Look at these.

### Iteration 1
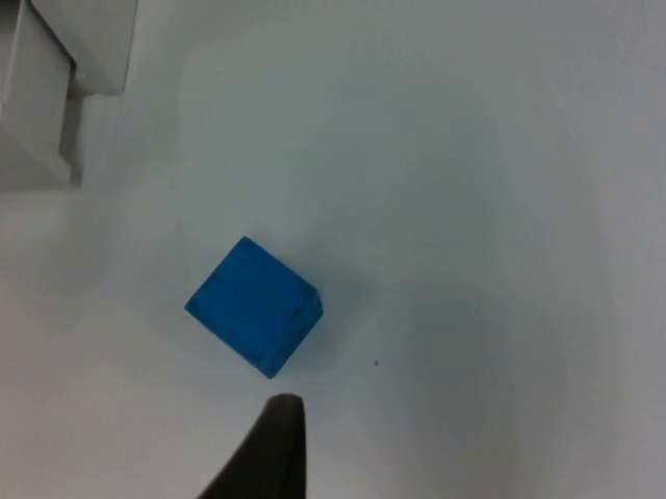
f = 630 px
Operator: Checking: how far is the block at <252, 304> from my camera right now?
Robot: Around 32.2 centimetres
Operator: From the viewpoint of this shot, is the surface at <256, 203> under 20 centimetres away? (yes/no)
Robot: No
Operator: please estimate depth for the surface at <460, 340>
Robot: Around 36.4 centimetres

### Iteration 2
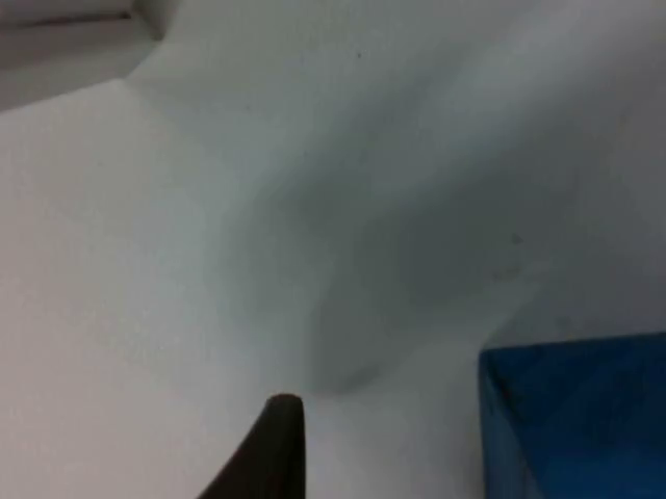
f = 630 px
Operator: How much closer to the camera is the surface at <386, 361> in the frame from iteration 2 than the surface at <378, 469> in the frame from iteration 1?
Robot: 20.3 centimetres

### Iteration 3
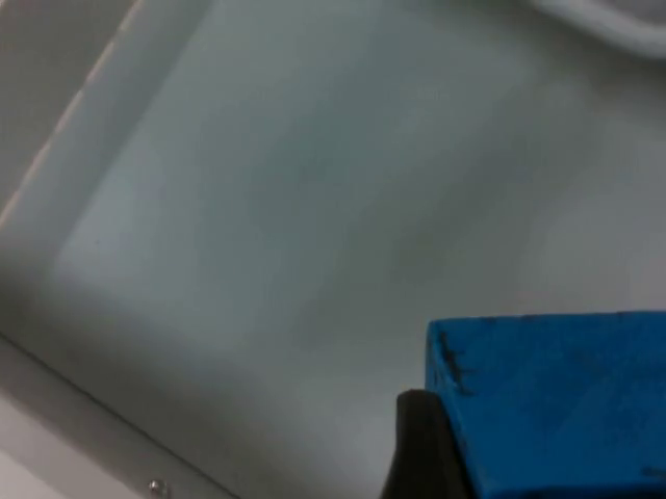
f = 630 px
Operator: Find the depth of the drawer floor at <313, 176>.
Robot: Around 27.1 centimetres
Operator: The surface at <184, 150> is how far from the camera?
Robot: Around 27.7 centimetres
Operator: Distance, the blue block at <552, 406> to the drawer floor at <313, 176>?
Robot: Around 19.0 centimetres

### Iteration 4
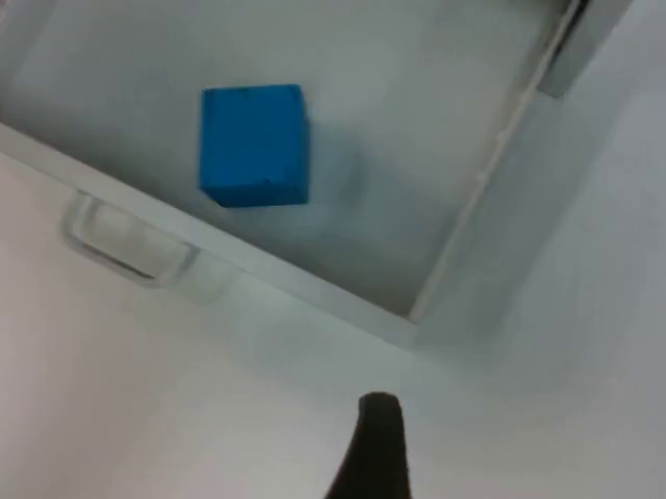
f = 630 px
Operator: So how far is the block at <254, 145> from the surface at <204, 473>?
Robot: Around 17.5 centimetres
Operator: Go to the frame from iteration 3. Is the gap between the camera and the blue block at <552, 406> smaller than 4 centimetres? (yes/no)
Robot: No
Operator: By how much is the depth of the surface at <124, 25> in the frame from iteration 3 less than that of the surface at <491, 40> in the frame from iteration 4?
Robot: 10.8 centimetres
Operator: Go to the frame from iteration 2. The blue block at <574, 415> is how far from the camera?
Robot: Around 11.6 centimetres
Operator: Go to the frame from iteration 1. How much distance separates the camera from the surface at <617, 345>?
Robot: Around 35.7 centimetres
